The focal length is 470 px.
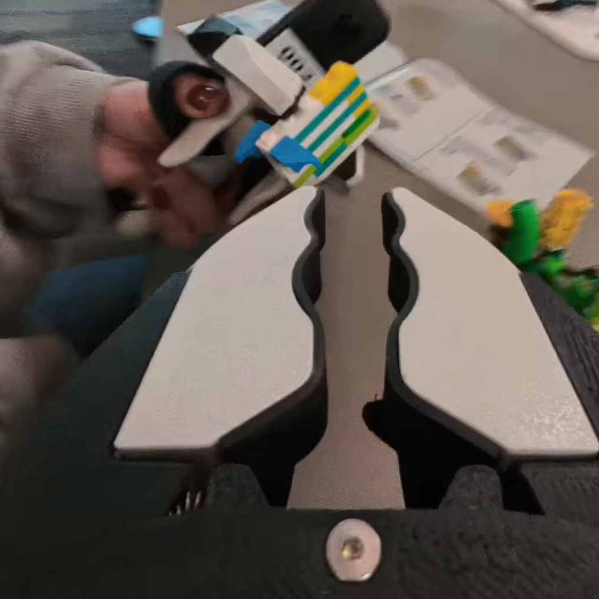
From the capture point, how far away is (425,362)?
3.01 inches

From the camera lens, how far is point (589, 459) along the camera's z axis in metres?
0.062

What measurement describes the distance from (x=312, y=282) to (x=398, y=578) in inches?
2.46

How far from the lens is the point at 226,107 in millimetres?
175

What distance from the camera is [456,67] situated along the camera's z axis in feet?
1.389

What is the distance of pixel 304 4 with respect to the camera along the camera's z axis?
9.59 inches

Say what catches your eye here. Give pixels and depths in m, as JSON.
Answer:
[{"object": "open instruction booklet", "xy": [477, 140], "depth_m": 0.354}, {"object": "grey sleeve", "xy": [44, 129], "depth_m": 0.258}]

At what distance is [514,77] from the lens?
16.26 inches

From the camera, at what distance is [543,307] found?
0.082m

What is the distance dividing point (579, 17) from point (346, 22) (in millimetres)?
425

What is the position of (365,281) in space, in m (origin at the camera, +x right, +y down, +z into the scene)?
(0.042, -0.013, 0.281)

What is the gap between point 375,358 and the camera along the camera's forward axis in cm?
25.3

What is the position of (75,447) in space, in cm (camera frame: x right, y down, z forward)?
(-2.9, 1.9, 7.2)
